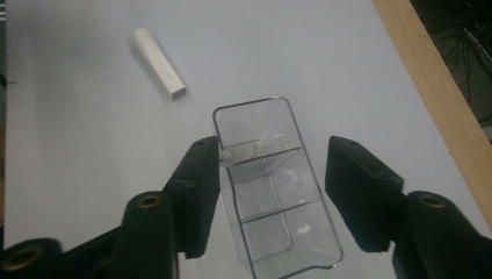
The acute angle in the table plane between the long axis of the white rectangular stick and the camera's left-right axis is 54 degrees.
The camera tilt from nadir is 21 degrees.
